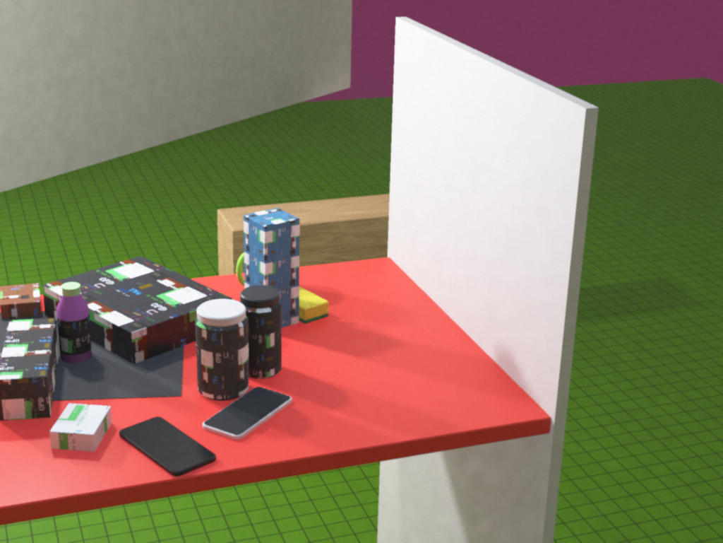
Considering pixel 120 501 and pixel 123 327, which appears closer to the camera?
pixel 120 501

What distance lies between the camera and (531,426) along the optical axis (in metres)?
1.79

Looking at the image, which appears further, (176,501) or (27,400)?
(176,501)

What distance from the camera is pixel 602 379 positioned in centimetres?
358.8

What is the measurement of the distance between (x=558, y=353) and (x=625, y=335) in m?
2.22

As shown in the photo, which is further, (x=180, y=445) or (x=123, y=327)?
(x=123, y=327)

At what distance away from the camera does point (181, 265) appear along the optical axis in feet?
14.31

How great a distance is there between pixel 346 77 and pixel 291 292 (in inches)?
202.00

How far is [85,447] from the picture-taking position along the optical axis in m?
1.67

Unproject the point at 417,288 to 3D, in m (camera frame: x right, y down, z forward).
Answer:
(0.109, 0.032, 2.256)

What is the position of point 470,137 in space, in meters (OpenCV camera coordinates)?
(0.185, -0.227, 1.967)

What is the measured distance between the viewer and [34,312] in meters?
2.08

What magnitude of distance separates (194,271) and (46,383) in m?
2.59

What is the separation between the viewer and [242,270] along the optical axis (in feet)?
11.45

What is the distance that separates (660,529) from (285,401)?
1.42 metres

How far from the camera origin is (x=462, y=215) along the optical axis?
2.03 metres

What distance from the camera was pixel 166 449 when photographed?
1664 mm
